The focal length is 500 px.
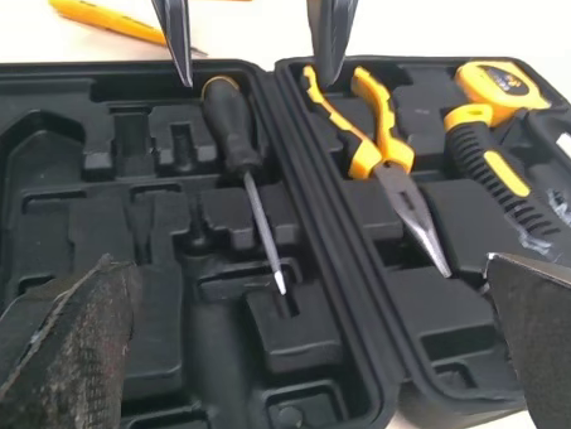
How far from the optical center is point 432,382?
0.557ft

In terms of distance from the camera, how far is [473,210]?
23.7cm

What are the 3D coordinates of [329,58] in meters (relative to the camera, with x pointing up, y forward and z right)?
(0.060, 0.192, 0.017)

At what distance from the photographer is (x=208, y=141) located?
25.8 centimetres

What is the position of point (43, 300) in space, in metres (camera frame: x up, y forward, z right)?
(-0.012, 0.070, -0.034)

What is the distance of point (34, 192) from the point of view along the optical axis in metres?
0.234

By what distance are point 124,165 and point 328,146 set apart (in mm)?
105

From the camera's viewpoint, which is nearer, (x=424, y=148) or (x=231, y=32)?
(x=424, y=148)

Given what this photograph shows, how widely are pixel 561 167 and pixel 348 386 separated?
7.24 inches

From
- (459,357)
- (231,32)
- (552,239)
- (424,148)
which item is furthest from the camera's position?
(231,32)

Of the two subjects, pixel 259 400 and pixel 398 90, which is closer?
pixel 259 400

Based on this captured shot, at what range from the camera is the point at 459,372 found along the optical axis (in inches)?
7.47

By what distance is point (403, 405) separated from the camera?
0.178 meters

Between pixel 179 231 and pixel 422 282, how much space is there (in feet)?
0.341

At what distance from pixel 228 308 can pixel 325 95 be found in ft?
0.551

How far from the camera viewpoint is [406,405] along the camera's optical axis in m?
0.177

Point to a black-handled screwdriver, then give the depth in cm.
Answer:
(224, 124), 26.2 cm

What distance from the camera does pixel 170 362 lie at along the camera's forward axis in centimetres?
17.1
